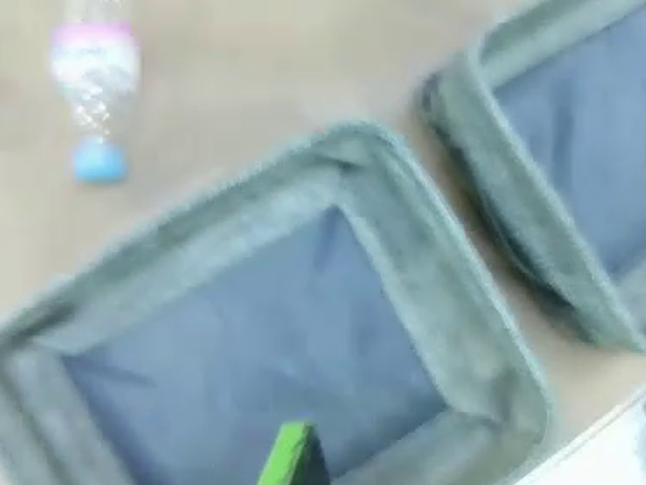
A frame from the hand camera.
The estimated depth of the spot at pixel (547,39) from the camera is 41.0 cm.
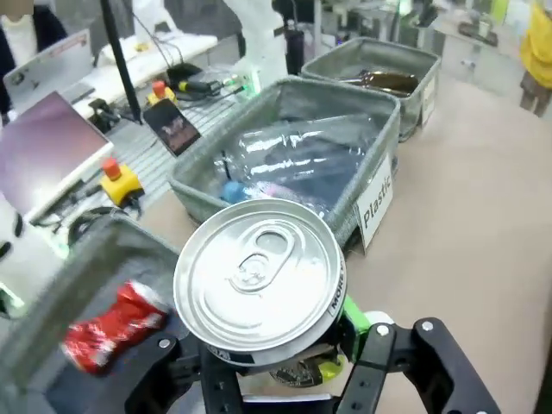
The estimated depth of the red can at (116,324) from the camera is 28.6 cm.
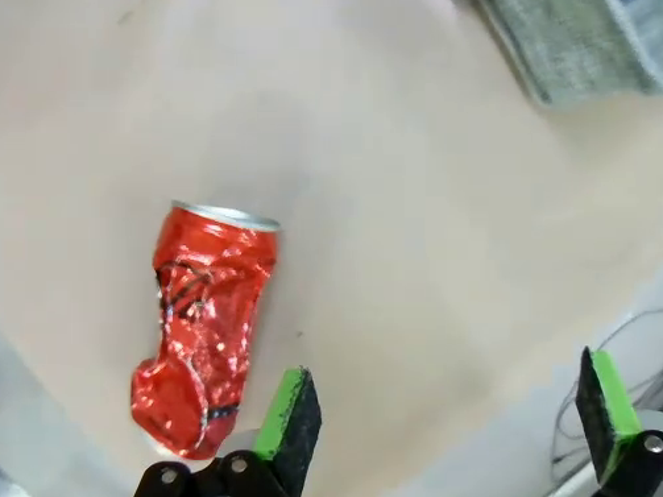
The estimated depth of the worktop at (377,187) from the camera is 25.0 cm.
